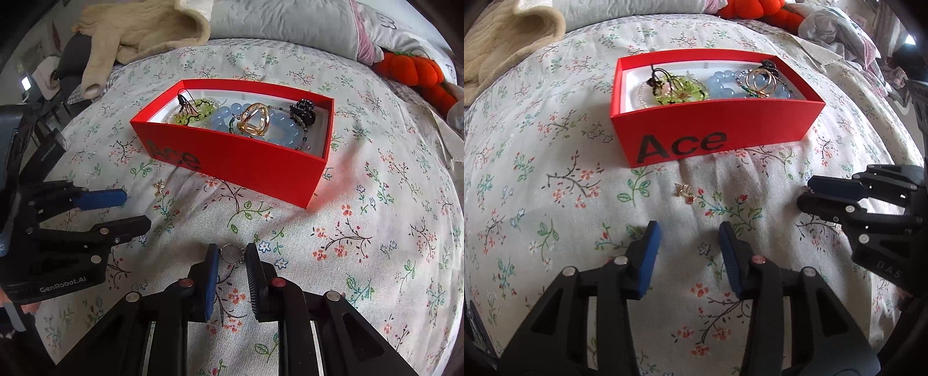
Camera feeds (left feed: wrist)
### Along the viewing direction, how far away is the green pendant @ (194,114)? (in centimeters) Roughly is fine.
16 centimeters

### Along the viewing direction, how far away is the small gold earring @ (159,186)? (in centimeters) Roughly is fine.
17 centimeters

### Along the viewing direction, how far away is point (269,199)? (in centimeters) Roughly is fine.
14 centimeters

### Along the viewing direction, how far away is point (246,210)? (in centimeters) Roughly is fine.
14 centimeters

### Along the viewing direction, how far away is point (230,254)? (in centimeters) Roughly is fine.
12 centimeters

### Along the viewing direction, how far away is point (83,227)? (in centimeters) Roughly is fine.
15 centimeters

